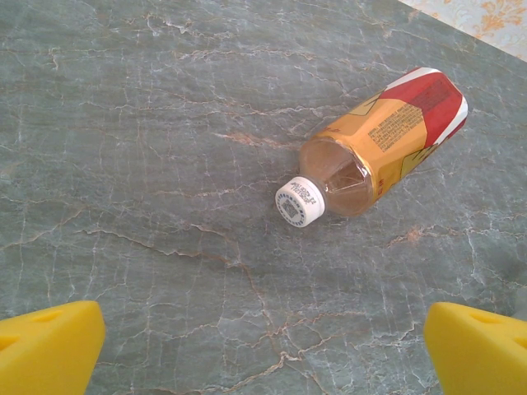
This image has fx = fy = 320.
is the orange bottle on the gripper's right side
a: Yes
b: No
a
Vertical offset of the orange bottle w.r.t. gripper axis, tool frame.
Up: 3 millimeters
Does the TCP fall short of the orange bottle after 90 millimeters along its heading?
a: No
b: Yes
b
